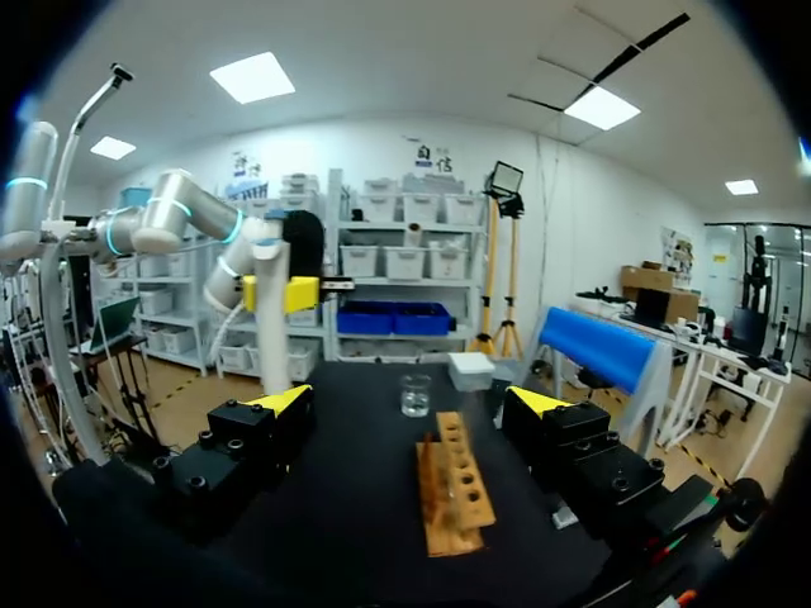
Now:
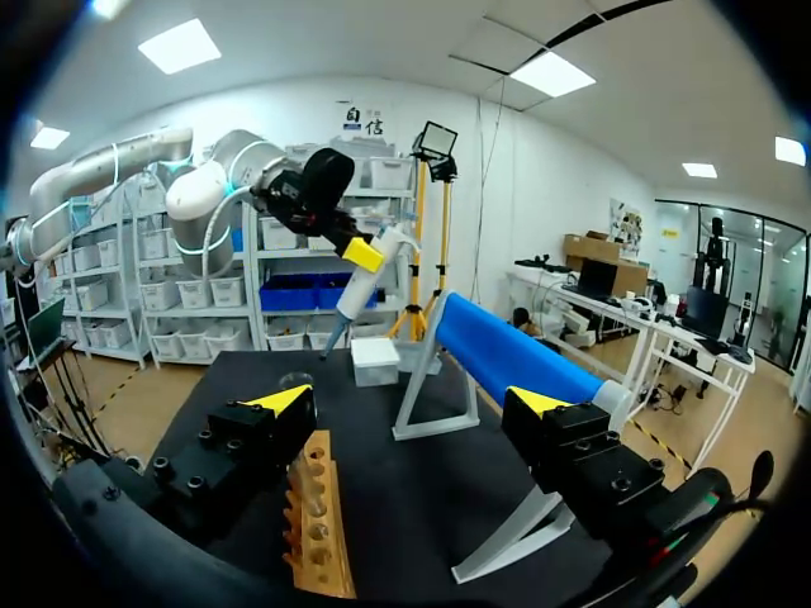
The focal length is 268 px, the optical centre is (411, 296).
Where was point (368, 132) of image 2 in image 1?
[438, 169]
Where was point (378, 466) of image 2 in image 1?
[485, 446]
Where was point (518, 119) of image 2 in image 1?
[574, 154]
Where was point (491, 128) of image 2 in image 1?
[550, 164]
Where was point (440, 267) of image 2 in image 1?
[508, 299]
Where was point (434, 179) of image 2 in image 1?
[502, 215]
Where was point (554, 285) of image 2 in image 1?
[612, 315]
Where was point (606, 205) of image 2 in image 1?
[658, 234]
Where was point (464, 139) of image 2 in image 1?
[527, 176]
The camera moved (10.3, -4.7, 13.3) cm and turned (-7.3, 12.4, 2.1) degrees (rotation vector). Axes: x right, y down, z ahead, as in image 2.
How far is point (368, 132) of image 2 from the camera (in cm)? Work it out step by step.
Match in image 1: (438, 169)
Lens distortion: too large to triangulate
Depth: about 207.8 cm
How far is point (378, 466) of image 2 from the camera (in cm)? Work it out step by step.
Match in image 1: (485, 446)
Lens distortion: too large to triangulate
Depth: about 36.2 cm
